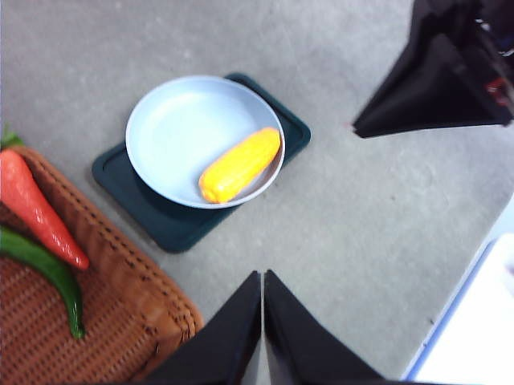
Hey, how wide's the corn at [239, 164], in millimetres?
51
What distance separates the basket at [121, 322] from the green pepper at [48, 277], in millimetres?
85
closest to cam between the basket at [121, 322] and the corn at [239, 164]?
basket
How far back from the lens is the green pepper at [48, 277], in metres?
0.366
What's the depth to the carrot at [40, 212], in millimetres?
378
